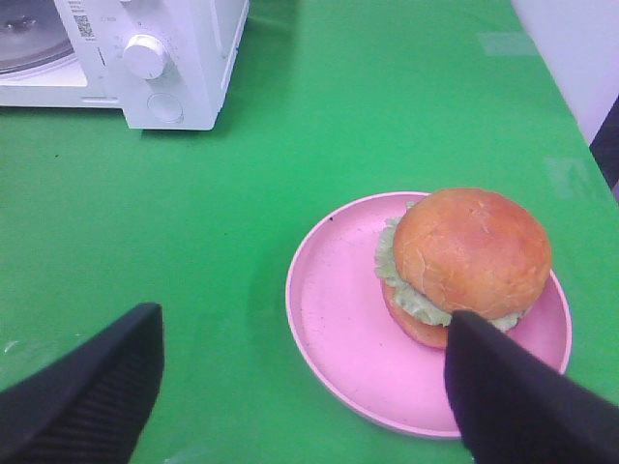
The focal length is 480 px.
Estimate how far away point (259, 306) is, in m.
0.39
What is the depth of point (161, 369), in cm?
10.8
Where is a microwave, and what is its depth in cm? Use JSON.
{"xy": [149, 58], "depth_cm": 43.2}
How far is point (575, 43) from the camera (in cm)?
58.8
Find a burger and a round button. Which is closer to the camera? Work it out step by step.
Burger: pixel (465, 248), depth ≈ 30.3 cm
Round button: pixel (164, 105), depth ≈ 48.8 cm
Comparison: 30.3 < 48.8
Closer: burger
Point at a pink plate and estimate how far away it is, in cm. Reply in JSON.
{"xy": [385, 376], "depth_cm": 34.2}
